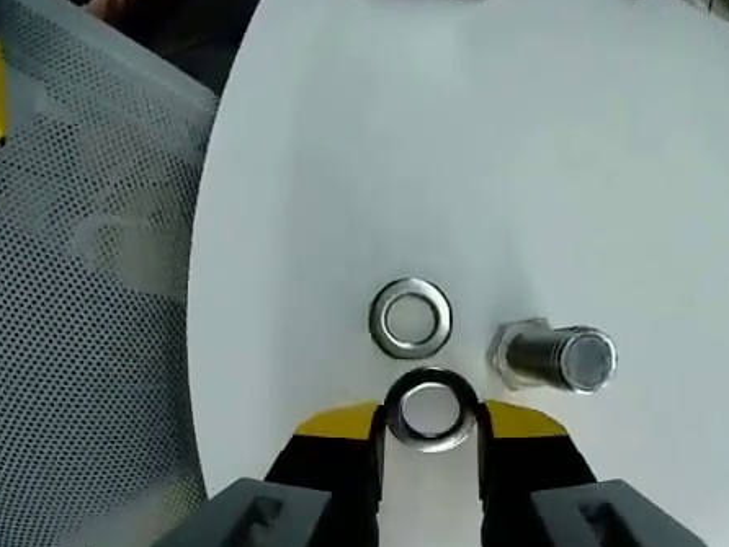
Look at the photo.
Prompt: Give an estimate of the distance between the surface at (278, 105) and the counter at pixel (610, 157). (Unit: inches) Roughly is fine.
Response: 8 inches

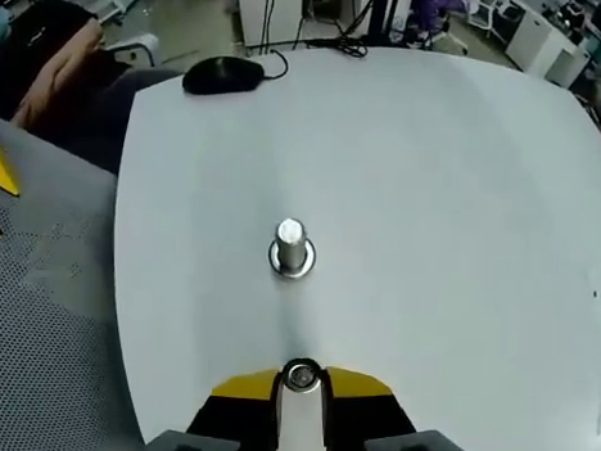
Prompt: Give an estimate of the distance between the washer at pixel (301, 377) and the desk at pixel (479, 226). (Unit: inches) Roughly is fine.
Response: 10 inches

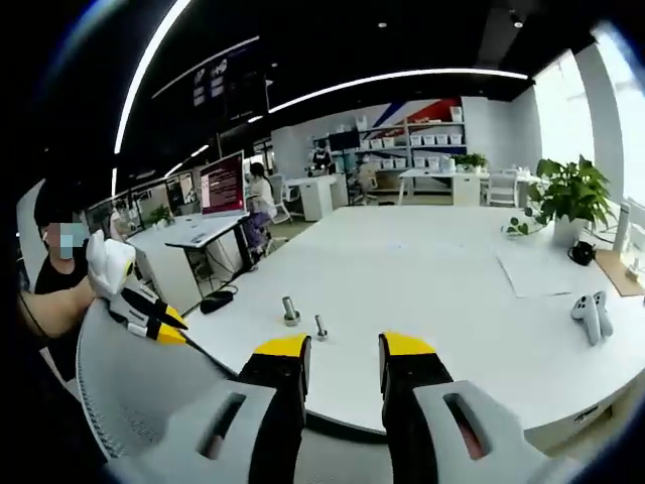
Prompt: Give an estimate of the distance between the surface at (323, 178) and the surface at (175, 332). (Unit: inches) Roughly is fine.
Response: 161 inches

